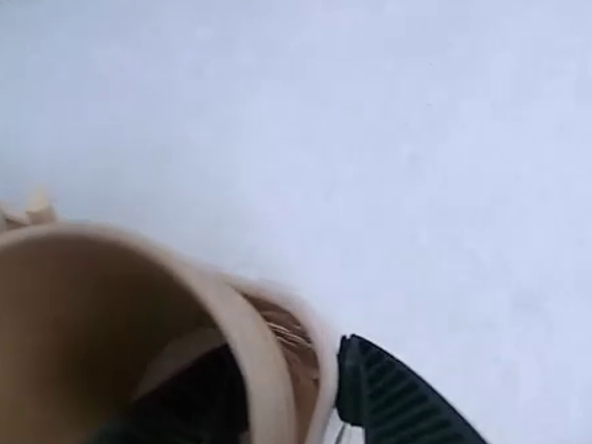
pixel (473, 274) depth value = 25.5 cm
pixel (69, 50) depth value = 35.9 cm
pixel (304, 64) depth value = 31.0 cm
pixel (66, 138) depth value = 34.1 cm
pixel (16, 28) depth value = 37.6 cm
